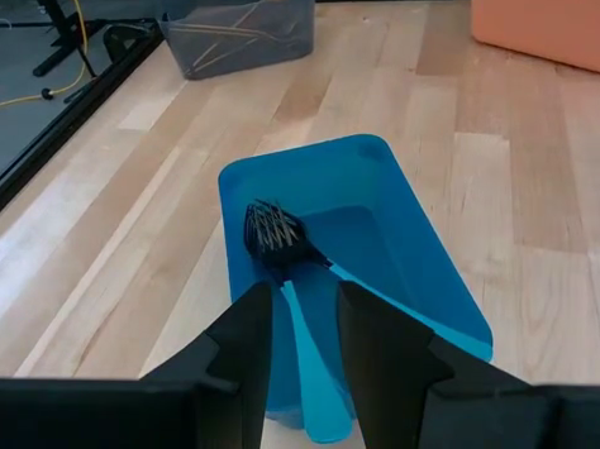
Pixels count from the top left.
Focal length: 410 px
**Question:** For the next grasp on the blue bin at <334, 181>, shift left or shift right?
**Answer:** I'm going with right.

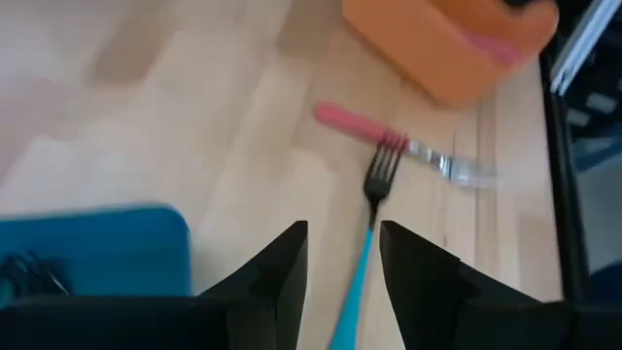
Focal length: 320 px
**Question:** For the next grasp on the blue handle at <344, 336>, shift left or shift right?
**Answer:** I'm going with right.

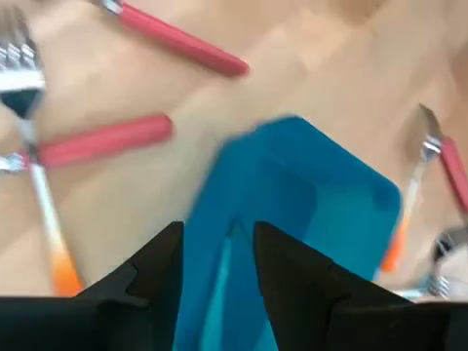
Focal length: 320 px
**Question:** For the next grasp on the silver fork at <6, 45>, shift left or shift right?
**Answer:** I'm going with left.

